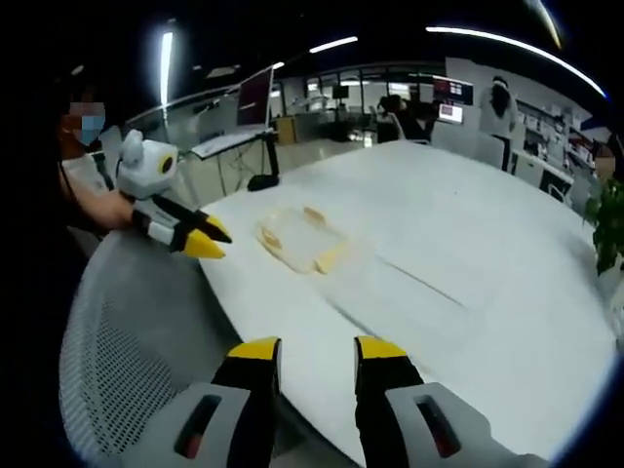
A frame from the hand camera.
farther from camera (the point at x=287, y=282 vs the point at x=226, y=337) = The point at x=287, y=282
depth at the point at x=489, y=243 = 11.7 inches
the point at x=290, y=295 or the point at x=224, y=84 nearer camera = The point at x=290, y=295
the point at x=417, y=237 camera range = 13.3 inches
the point at x=331, y=375 camera depth = 7.0 inches
